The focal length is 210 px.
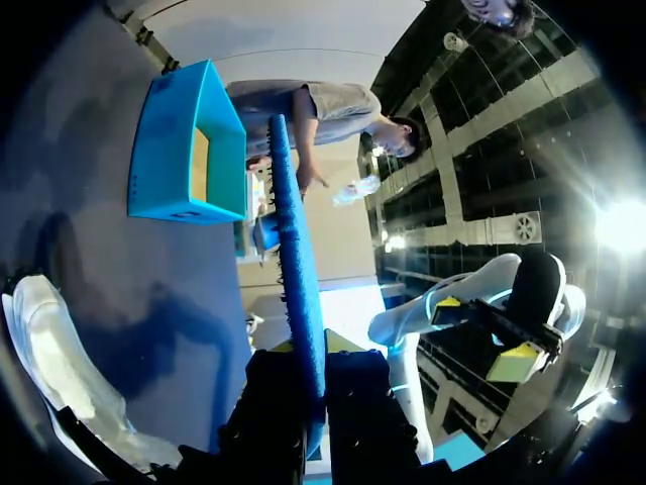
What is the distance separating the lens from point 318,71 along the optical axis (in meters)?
1.540

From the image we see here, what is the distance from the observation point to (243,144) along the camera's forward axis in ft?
1.999

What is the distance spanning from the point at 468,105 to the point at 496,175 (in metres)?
1.504

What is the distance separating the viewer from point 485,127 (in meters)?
2.599

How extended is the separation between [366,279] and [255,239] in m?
1.343

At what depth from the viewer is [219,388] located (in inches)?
19.92

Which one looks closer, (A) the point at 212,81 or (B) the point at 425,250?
(A) the point at 212,81

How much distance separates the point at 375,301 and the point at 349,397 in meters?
2.114

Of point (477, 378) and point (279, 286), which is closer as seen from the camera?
point (279, 286)

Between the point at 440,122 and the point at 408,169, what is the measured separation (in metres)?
1.552

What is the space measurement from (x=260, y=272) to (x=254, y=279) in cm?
10.6

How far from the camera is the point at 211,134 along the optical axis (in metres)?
0.562

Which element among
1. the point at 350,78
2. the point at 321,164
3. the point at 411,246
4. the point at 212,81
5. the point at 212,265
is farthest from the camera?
the point at 411,246

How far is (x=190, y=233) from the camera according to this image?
500 mm

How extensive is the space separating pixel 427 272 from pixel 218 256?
16.716 ft

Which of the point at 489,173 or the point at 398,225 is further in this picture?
the point at 398,225

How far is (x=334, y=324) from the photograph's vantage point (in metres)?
1.921

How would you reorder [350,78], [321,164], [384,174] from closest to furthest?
[350,78] < [321,164] < [384,174]

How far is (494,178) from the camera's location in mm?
2785

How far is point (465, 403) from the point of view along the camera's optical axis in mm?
3288

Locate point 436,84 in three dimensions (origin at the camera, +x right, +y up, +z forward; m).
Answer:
(2.614, 3.691, 3.235)

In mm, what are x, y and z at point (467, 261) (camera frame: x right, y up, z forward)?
(3028, -281, 3655)

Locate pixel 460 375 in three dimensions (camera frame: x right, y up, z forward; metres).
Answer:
(3.363, -3.074, 3.633)
